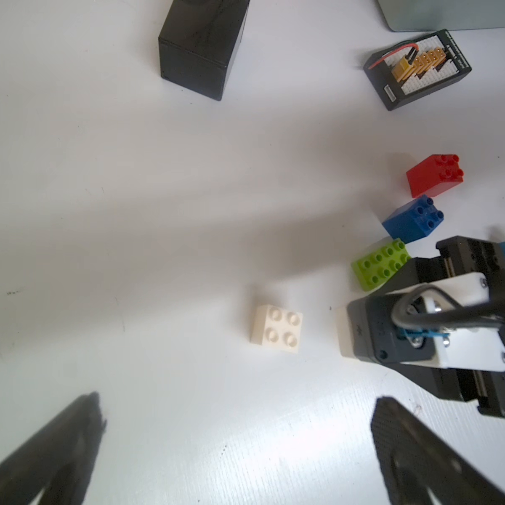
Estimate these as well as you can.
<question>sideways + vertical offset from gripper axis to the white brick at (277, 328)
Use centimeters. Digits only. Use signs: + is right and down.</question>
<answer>(3.2, 6.7)</answer>
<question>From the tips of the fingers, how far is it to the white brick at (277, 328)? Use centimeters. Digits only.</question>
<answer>13.6</answer>
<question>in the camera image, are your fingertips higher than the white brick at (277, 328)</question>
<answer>no</answer>
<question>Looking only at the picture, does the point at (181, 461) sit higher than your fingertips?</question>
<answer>no</answer>
